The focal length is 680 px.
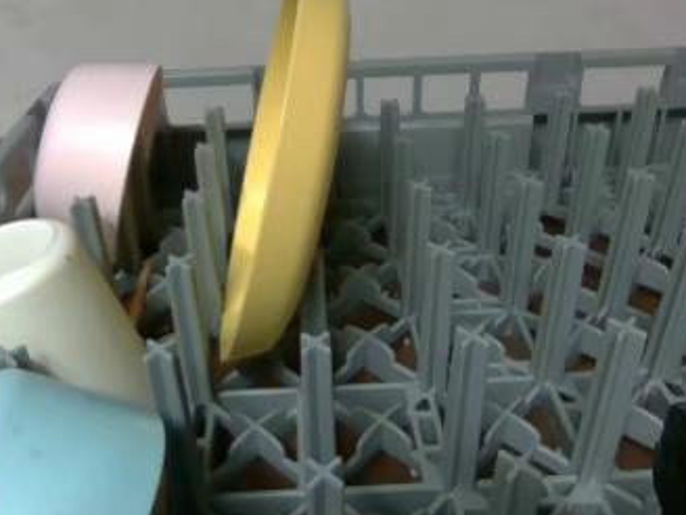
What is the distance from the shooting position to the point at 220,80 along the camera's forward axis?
44.3 cm

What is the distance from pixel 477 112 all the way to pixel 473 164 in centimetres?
3.7

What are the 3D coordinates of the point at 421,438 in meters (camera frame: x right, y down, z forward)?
(0.033, 0.077, 0.297)

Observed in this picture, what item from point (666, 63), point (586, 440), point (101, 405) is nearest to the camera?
point (101, 405)

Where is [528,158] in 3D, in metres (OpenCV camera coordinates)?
(0.129, -0.070, 0.481)

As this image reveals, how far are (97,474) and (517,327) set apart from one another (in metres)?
0.24

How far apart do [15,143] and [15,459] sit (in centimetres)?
23.9

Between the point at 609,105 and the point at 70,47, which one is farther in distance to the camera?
the point at 70,47

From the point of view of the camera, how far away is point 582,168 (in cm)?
38.7

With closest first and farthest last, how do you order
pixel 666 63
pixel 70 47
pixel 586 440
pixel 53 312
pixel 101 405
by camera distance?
pixel 101 405
pixel 53 312
pixel 586 440
pixel 666 63
pixel 70 47

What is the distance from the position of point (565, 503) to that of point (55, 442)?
191 mm

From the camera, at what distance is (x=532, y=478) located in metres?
0.19

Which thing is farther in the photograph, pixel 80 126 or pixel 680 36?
pixel 680 36

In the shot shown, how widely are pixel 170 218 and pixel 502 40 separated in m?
0.33

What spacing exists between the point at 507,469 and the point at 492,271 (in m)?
0.22

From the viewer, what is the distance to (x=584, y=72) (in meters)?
0.46

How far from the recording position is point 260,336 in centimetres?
26.1

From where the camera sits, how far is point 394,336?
349 millimetres

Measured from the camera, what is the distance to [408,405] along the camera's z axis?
1.017ft

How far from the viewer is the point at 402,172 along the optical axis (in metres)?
0.39

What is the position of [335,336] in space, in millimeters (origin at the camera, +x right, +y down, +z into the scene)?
(-4, 40, 350)

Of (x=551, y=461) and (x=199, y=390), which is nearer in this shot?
(x=551, y=461)

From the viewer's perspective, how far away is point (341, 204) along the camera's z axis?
0.46 m
